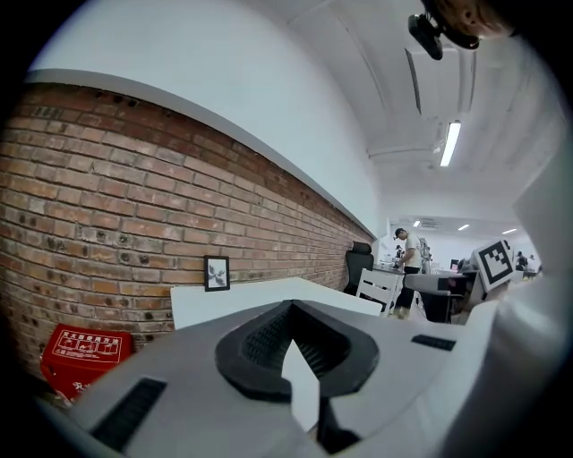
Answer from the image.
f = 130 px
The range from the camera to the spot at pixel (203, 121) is 1.3 feet.
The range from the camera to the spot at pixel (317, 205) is 3.7 feet.
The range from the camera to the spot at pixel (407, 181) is 9.2 feet.
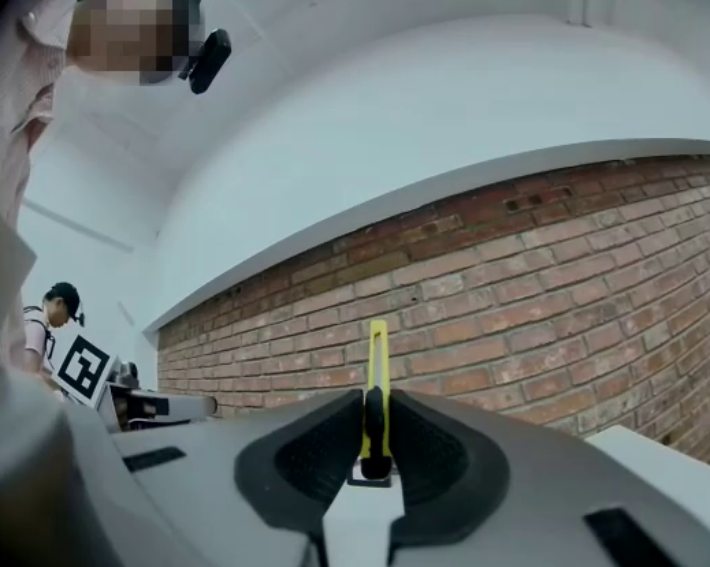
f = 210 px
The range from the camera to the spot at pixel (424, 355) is 1.5 feet.
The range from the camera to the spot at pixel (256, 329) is 2.5 feet.
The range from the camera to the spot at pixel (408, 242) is 1.9 feet.
